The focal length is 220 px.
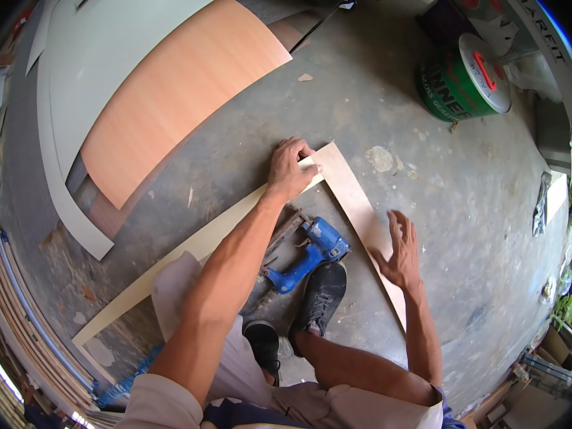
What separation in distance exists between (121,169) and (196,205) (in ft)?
0.679

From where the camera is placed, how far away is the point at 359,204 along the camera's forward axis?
46.6 cm

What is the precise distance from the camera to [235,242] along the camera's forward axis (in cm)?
31.3

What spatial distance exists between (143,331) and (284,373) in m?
0.518

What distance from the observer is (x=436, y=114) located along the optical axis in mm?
433

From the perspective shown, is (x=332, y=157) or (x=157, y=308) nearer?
(x=157, y=308)

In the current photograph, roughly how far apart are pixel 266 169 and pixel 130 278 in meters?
0.518

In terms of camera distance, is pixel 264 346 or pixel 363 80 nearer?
pixel 363 80

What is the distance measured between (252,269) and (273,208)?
11.4cm

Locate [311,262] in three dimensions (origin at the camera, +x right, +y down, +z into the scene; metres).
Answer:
(0.057, 0.105, 0.479)

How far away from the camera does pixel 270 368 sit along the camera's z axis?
47.3 centimetres

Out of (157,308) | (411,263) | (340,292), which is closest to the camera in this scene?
(157,308)

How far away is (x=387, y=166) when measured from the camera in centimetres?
46.8

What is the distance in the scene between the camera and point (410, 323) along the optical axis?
357mm

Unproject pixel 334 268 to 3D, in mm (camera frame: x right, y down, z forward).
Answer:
(113, 123, 491)

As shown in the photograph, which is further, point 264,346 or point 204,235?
point 264,346

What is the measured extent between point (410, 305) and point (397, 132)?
0.386 m

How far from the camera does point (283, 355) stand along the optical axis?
58.4cm

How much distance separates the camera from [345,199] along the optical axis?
467mm

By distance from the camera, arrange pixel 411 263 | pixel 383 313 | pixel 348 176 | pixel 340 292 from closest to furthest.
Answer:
pixel 411 263, pixel 348 176, pixel 340 292, pixel 383 313

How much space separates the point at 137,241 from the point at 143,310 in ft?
0.779

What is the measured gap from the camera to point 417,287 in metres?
0.375

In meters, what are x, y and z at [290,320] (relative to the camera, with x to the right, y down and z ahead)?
(0.011, 0.284, 0.547)
